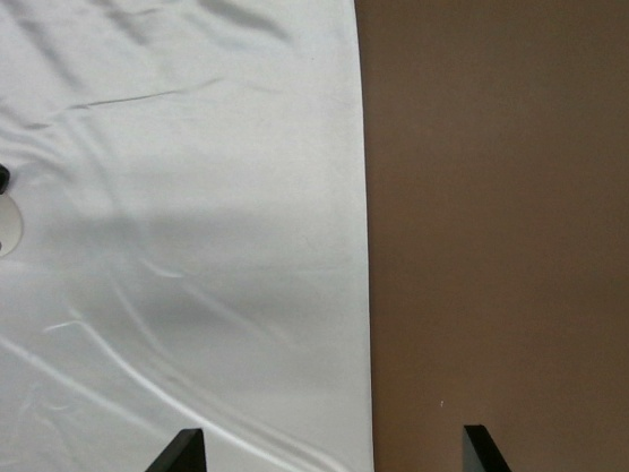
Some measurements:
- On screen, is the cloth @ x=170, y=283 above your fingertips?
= yes
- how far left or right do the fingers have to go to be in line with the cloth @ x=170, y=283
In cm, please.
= left by 21.5
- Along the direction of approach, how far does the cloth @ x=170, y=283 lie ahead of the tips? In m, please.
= 0.356
